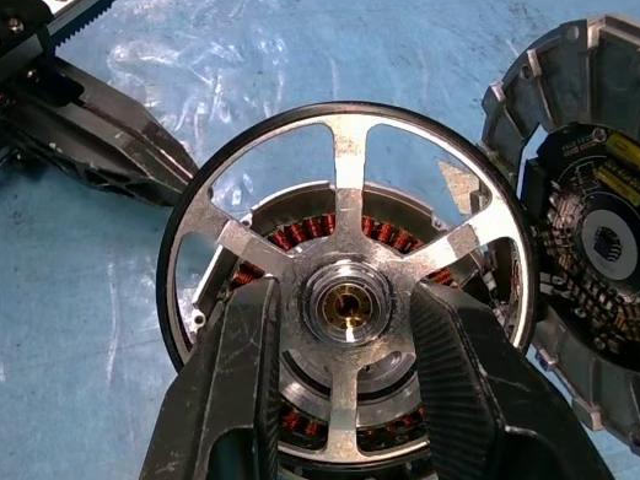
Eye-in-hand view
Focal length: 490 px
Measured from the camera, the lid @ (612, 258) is 108 mm away.
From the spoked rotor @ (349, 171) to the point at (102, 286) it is 109 mm.
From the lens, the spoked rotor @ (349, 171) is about 102 mm away.
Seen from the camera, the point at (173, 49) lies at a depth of 228 mm.
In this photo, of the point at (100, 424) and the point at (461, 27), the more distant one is the point at (461, 27).
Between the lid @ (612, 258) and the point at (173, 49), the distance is 203 mm.
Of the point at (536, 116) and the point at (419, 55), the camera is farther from the point at (419, 55).
